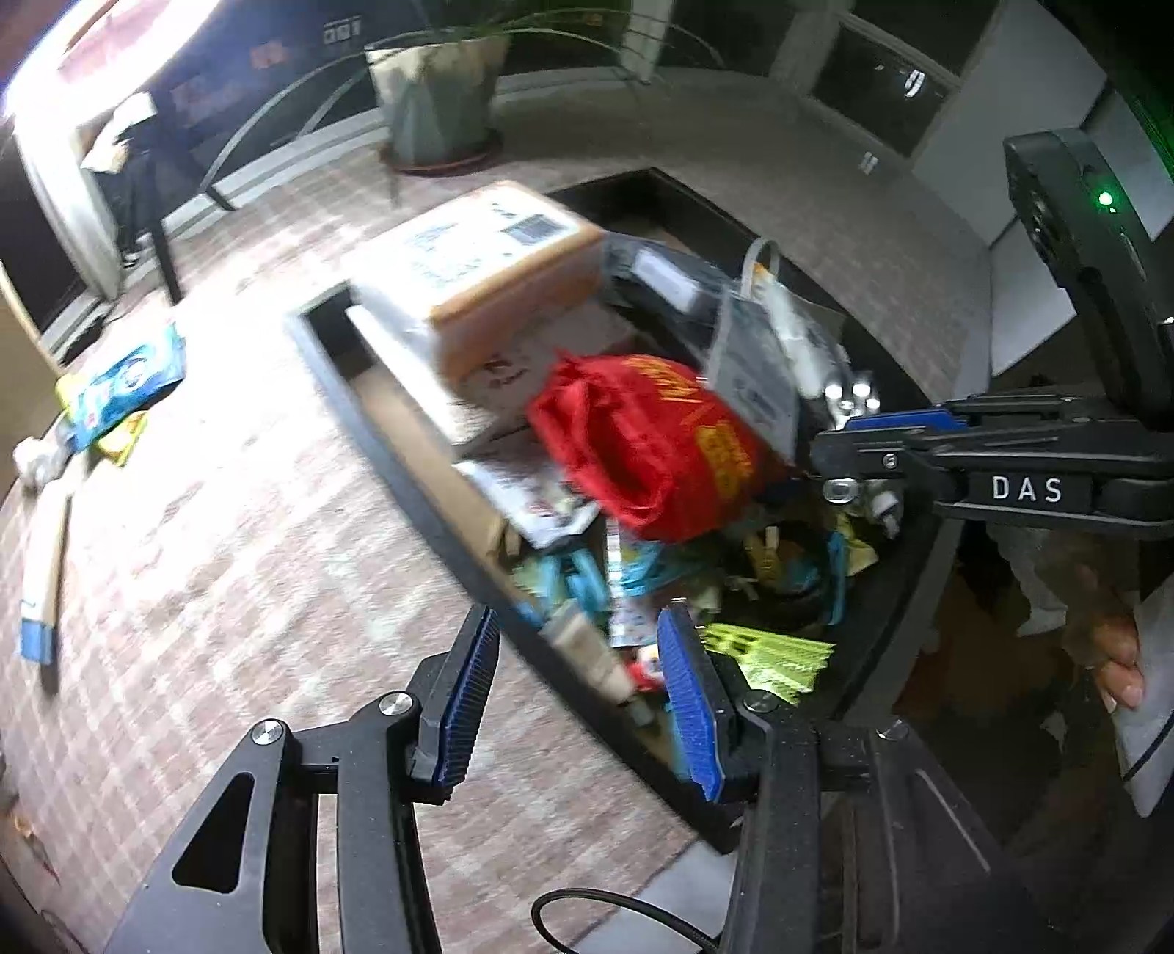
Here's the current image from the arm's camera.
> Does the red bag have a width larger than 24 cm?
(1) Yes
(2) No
(2) No
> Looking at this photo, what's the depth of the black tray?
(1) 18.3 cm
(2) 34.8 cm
(1) 18.3 cm
